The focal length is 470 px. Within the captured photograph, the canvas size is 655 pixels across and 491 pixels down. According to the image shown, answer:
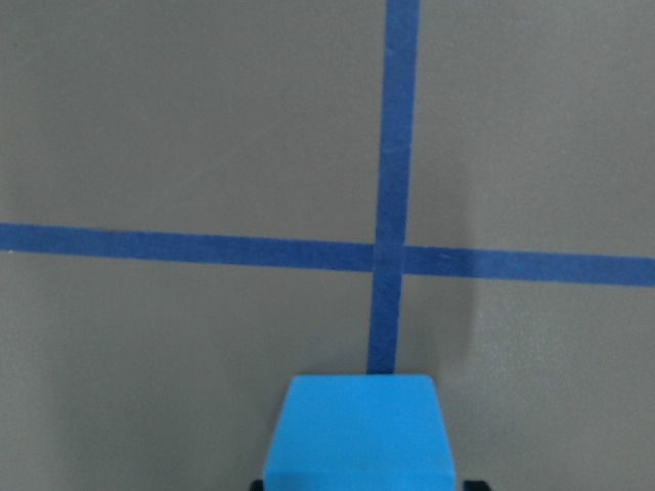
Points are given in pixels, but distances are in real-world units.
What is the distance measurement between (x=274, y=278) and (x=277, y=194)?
0.029 meters

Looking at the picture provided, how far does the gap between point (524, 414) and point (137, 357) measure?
0.142 m

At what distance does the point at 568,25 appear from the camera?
14.1cm

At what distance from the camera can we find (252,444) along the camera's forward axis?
0.588 ft

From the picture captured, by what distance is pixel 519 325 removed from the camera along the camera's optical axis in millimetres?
163

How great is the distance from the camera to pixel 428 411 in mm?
143

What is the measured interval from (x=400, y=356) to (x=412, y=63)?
0.098 meters

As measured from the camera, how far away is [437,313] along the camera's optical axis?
16.3cm

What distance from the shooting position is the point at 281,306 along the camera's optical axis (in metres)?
0.166

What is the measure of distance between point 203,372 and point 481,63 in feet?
0.464

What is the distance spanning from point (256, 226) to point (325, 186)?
0.027m

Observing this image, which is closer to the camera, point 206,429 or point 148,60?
point 148,60

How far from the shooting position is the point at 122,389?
177mm

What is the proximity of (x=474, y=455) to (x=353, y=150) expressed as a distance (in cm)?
12.0

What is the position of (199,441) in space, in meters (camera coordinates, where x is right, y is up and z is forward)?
(-0.049, -0.075, 0.180)

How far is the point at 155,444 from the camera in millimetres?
181

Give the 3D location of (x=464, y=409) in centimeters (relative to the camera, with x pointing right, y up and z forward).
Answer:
(4.9, -6.0, 17.1)

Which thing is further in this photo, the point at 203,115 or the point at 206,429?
the point at 206,429

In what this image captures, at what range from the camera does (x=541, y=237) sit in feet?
0.511

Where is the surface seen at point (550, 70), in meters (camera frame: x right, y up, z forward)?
(0.068, 0.053, 0.144)
